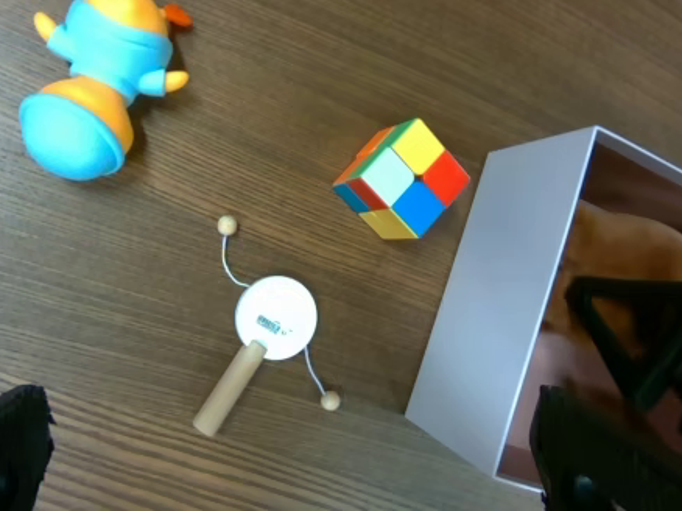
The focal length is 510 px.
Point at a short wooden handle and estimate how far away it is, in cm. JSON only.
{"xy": [239, 373], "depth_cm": 29.2}
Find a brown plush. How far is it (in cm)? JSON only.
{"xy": [623, 246], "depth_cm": 31.3}
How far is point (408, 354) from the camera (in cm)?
33.5
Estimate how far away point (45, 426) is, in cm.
9.5
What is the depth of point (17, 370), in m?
0.275
